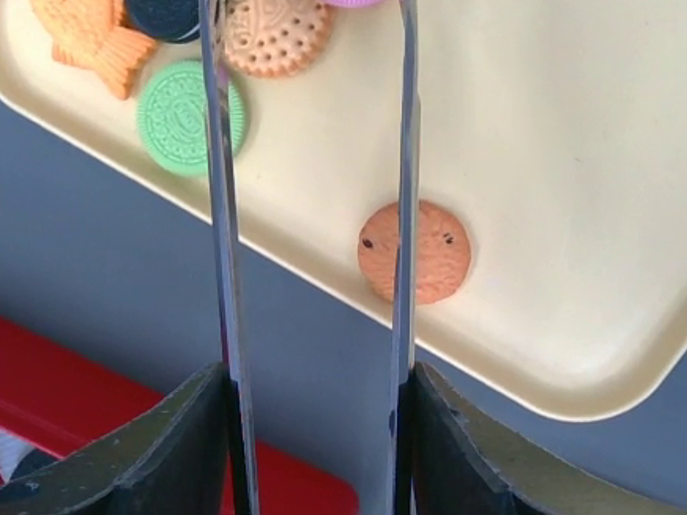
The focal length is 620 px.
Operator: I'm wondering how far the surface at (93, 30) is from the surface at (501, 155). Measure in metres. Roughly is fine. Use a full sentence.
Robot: The 3D distance between the surface at (501, 155) and the surface at (93, 30) comes to 0.16m.
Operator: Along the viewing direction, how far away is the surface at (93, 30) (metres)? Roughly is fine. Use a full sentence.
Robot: From the viewpoint of this photo, the surface at (93, 30) is 0.24m away.
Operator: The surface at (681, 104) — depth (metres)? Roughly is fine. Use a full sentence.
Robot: The distance between the lens and the surface at (681, 104) is 0.22m.
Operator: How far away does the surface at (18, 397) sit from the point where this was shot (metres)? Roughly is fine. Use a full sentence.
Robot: Measured from the camera, the surface at (18, 397) is 0.24m away.
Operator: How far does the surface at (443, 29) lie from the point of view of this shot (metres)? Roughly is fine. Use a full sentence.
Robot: In this image, the depth of the surface at (443, 29) is roughly 0.23m.
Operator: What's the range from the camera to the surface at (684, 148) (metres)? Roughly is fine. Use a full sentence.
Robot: The distance between the lens and the surface at (684, 148) is 0.23m.
